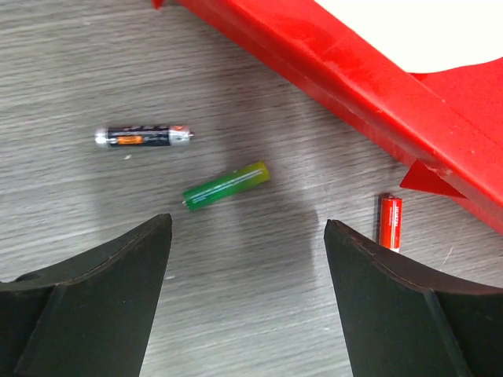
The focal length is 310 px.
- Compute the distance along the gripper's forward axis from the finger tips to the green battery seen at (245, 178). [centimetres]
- 1.7 cm
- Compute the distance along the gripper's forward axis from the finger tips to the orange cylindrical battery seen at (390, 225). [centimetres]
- 0.5 cm
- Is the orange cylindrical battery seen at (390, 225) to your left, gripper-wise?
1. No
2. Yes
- 1
